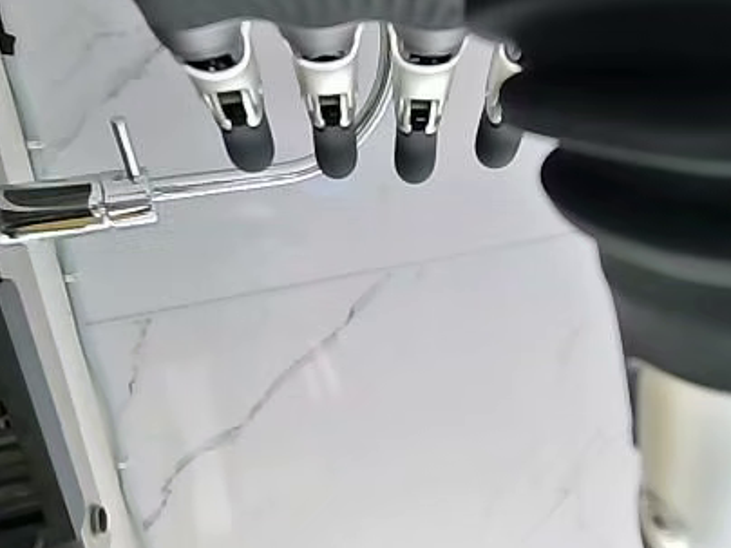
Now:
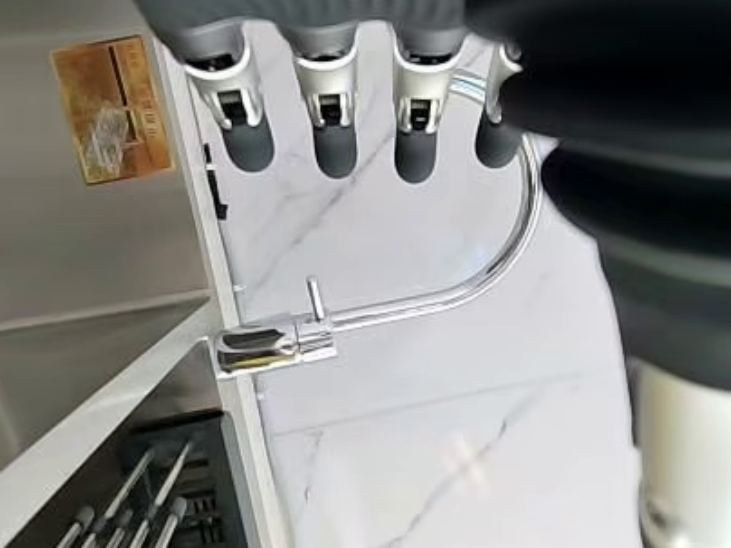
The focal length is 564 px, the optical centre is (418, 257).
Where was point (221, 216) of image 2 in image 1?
[7, 50]
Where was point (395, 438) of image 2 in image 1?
[235, 326]
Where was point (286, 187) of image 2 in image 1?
[98, 22]
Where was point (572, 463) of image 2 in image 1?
[419, 350]
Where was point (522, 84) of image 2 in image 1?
on the gripper
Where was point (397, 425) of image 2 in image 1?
[237, 312]
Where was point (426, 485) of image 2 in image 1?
[268, 374]
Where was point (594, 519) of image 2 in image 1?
[436, 402]
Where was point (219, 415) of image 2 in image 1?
out of view
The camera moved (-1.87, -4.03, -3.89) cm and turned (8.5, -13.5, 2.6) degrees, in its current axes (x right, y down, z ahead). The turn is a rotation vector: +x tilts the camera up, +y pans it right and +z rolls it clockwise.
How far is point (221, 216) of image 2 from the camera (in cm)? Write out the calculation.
In image 1: (7, 50)
Lens distortion: small
Without the rotation = (7, 50) rotated by (-8.5, 13.5, -2.6) degrees = (188, 173)
Disparity in y = 173 - 216 = -43 px
Pixels from centre = 173 - 257 = -84 px
Depth = (focal length * move down - pixels from centre * move ahead) / disparity = (564 * (-4.03) - (-84) * (-3.89)) / (-43) = (-2272.92 - 326.76) / (-43) = -2599.68 / (-43) = 60.5 cm
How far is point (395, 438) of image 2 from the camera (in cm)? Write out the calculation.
In image 1: (235, 326)
Lens distortion: small
Without the rotation = (235, 326) rotated by (-8.5, 13.5, -2.6) degrees = (376, 413)
Disparity in y = 413 - 438 = -25 px
Pixels from centre = 413 - 257 = 156 px
Depth = (focal length * move down - pixels from centre * move ahead) / disparity = (564 * (-4.03) - 156 * (-3.89)) / (-25) = (-2272.92 - (-606.84)) / (-25) = -1666.08 / (-25) = 66.6 cm
